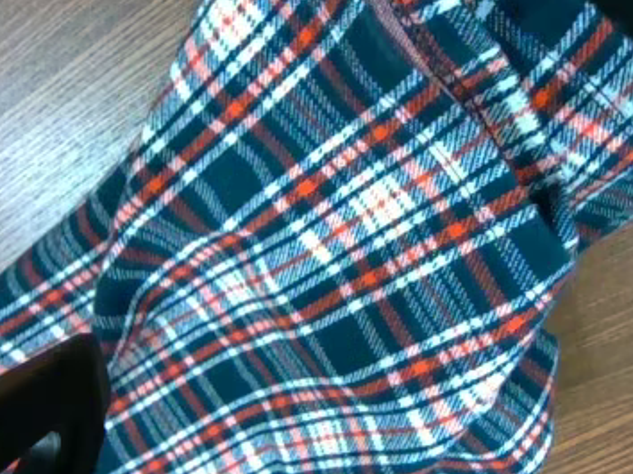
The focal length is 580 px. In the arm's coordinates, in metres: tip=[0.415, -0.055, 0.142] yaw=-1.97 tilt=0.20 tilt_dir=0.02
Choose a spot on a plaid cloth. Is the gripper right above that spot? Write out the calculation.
Plaid cloth: at (417, 126)
Where the gripper would land: (423, 199)
Error right in the picture ~ -0.002 m
Error up in the picture ~ 0.024 m
Picture right, in the arm's axes = (cos(yaw), sin(yaw)) = (cos(-1.97), sin(-1.97)) = (-0.389, -0.921)
Picture up, in the arm's axes = (-sin(yaw), cos(yaw)) = (0.921, -0.389)
Move = error right * picture right + error up * picture up = -0.002 * (-0.389, -0.921) + 0.024 * (0.921, -0.389) = (0.023, -0.007) m
Target = tip + move = (0.415, -0.055) + (0.023, -0.007) = (0.438, -0.062) m
Distance to move = sqrt(0.023**2 + (-0.007)**2) = 0.024 m
Lined up (within 0.02 m)? 0.024 >= 0.02, so no
